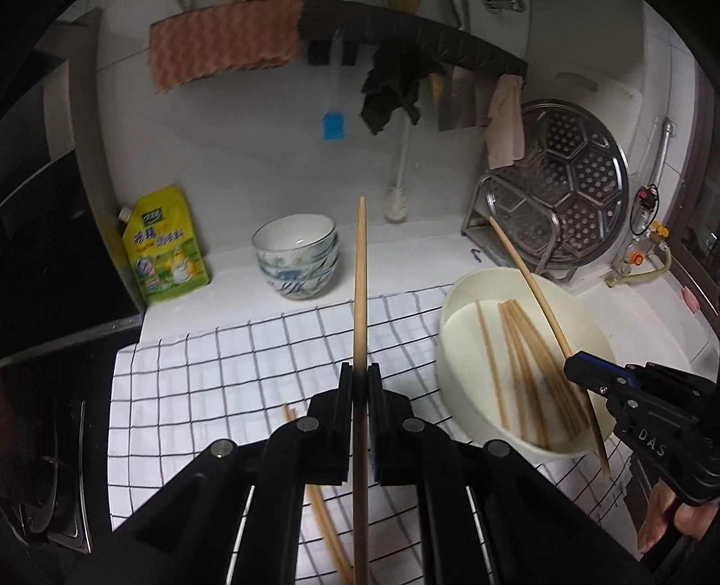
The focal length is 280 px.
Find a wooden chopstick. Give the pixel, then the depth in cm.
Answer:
(360, 279), 15.3 cm

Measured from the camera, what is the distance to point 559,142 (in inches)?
12.61

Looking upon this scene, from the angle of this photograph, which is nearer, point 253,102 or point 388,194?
point 253,102

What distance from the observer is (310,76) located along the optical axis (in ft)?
0.95

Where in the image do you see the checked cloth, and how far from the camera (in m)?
(216,369), 0.308 m

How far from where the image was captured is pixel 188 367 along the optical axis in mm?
301

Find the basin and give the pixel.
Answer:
[455, 360]

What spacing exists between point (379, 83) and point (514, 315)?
0.38m

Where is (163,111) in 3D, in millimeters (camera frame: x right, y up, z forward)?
(-271, 263, 238)

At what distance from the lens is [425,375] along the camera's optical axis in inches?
13.20

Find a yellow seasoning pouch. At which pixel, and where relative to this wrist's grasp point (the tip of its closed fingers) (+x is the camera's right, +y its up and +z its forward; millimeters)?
[164,245], offset (-310, 124, 224)

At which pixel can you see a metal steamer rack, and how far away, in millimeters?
(563, 180), 342 millimeters

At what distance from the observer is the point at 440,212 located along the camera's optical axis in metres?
0.56

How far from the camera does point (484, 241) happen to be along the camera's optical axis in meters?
0.55

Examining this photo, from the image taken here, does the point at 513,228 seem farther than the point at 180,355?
Yes

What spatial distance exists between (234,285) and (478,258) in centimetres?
47.4

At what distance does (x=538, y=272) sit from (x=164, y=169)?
2.110 ft

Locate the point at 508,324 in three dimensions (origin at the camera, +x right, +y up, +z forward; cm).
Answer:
(22.5, -3.4, 37.2)

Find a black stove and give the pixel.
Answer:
[45, 405]

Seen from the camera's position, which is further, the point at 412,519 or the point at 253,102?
the point at 253,102

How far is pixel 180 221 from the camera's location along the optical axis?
0.35 meters

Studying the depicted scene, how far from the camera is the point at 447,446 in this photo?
0.07 metres

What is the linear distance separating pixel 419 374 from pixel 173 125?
0.48m
